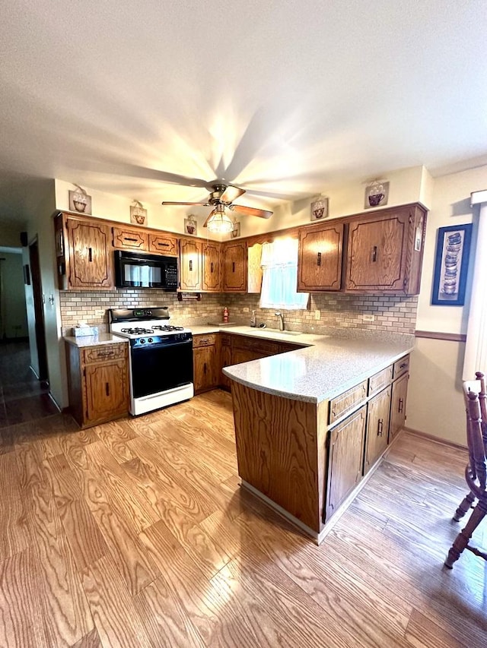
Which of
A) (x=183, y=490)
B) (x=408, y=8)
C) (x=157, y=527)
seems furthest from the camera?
(x=183, y=490)

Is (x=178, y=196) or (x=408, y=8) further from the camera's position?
(x=178, y=196)

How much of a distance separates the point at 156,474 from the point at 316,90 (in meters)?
2.81

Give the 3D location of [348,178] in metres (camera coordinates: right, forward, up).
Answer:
(1.05, 2.61, 1.45)

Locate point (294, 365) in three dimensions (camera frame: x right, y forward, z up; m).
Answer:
(0.37, 1.89, -0.30)

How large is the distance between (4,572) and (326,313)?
3292mm

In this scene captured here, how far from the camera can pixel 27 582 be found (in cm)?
130

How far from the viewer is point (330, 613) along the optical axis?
118 centimetres

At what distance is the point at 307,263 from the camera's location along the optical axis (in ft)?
10.1

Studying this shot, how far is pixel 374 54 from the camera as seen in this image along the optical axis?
1228 millimetres

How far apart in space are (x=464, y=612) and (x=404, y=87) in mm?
2626

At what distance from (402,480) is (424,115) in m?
2.58

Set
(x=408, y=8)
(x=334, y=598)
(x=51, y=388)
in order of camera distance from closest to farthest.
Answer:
1. (x=408, y=8)
2. (x=334, y=598)
3. (x=51, y=388)

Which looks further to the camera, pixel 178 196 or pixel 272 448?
pixel 178 196

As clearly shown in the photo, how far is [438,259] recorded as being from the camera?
8.21 ft

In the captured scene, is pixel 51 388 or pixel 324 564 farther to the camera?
pixel 51 388

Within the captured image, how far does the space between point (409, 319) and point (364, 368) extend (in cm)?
125

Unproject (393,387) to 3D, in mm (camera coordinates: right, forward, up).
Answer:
(1324, 2297, -556)

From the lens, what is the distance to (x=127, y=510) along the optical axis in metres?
1.74

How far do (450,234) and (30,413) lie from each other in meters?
4.90

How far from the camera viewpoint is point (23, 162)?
2.30 metres

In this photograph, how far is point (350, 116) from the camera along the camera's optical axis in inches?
65.2

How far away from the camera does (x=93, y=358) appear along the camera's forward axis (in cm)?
270
